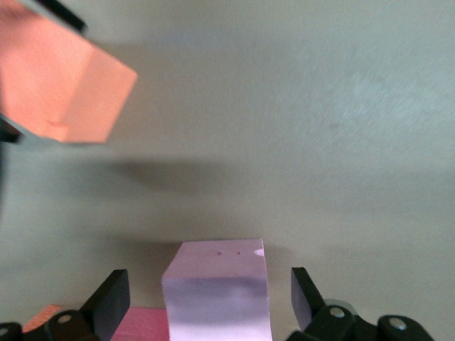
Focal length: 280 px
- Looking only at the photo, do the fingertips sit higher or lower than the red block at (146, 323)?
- higher
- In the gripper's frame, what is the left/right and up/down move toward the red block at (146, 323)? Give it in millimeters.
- 51 mm left, then 60 mm down
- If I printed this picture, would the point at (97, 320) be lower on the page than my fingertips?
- yes
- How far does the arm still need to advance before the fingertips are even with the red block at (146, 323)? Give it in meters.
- 0.037 m
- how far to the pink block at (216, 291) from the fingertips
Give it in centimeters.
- 1.5 cm
